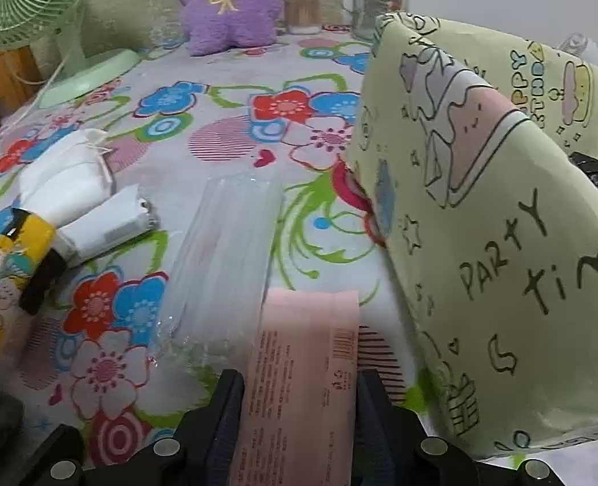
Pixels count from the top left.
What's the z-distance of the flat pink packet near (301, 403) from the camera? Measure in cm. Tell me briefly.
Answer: 11.0 cm.
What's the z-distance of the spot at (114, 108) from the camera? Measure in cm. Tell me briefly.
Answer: 31.7 cm.
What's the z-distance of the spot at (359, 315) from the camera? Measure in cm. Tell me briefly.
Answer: 14.1 cm.
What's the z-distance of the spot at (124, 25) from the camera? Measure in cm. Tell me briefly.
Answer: 46.7 cm.
